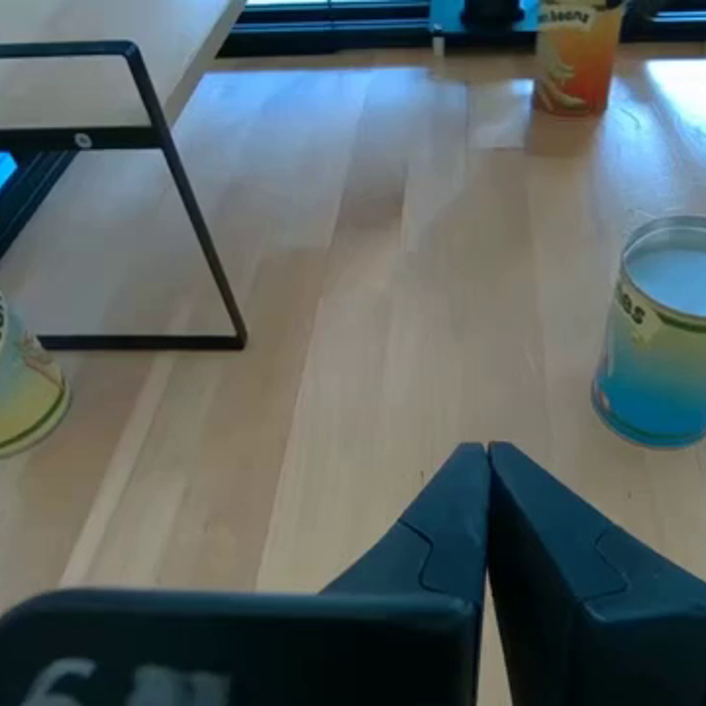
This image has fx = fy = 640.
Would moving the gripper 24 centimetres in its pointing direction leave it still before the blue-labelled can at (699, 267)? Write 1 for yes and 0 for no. 0
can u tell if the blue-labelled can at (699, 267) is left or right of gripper From what I can see, right.
